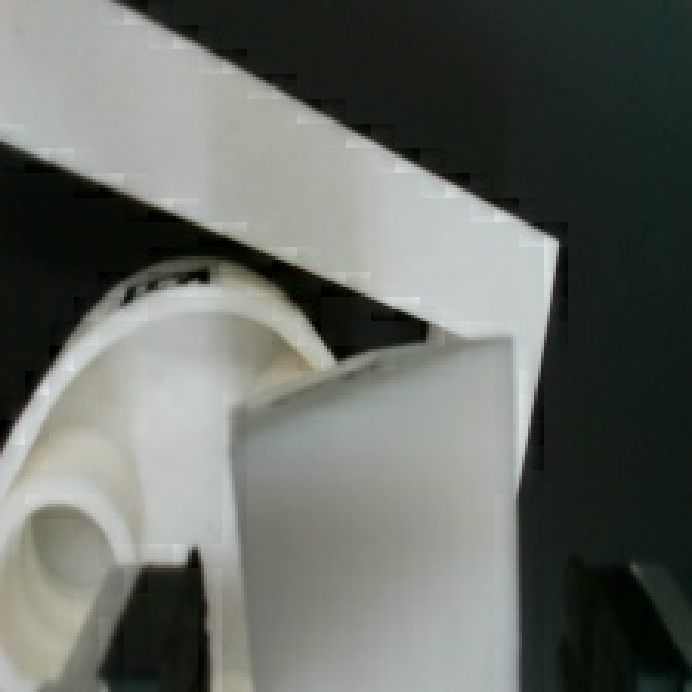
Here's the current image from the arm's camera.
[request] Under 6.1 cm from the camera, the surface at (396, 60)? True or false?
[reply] false
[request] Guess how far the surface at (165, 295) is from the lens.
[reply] about 10.8 cm
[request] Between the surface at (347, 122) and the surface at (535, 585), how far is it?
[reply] about 11.9 cm
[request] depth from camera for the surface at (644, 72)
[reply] about 16.7 cm
